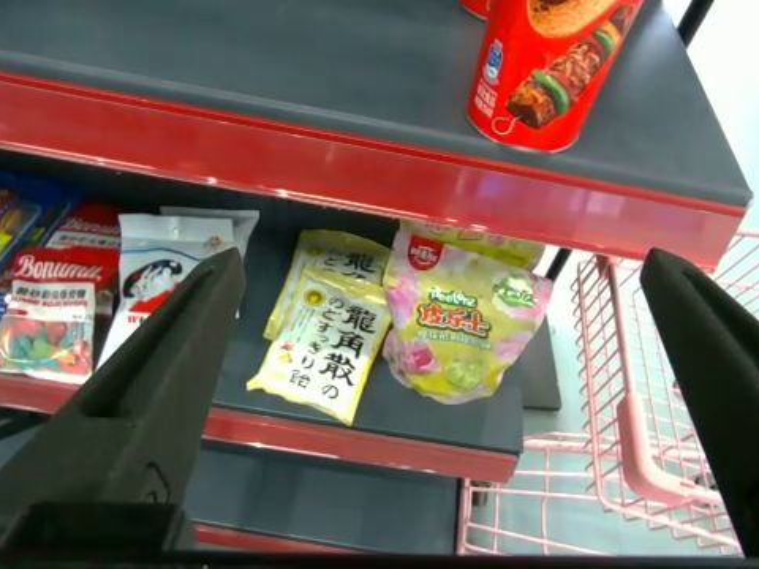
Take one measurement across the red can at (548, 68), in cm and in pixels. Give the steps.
Actual span ≈ 6.0 cm
Edges: (481, 55), (604, 79)
Span in pixels = √((604 - 481)² + (79 - 55)²) = 125 px
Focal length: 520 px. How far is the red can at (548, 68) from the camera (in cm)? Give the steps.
Distance = focal length × actual span / span in pixels = 520 × 6.0 / 125 = 25.0 cm
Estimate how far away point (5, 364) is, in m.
0.598
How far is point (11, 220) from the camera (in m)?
0.683
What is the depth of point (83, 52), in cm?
28.2
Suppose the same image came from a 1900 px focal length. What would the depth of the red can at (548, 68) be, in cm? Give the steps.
Distance = focal length × actual span / span in pixels = 1900 × 6.0 / 125 = 91.2 cm
